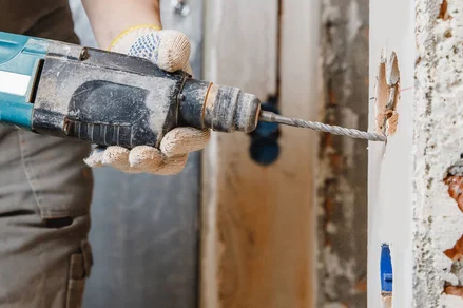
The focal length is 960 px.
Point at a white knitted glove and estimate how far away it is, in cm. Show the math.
Pixel: (174, 139)
Opposite edges: (150, 172), (158, 27)
Size in the image = sqrt((158 - 150)^2 + (172 - 27)^2) = 145 px
Physical size: about 15.0 cm
Distance = focal length * physical size / size in the image = 960 * 15.0 / 145 = 99.3 cm
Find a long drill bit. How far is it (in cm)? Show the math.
Pixel: (321, 127)
Opposite edges: (259, 115), (385, 139)
Size in the image = sqrt((385 - 259)^2 + (139 - 115)^2) = 128 px
Physical size: about 13.0 cm
Distance = focal length * physical size / size in the image = 960 * 13.0 / 128 = 97.5 cm
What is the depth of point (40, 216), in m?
1.229
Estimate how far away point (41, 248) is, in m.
1.222
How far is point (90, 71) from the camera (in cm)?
101.0
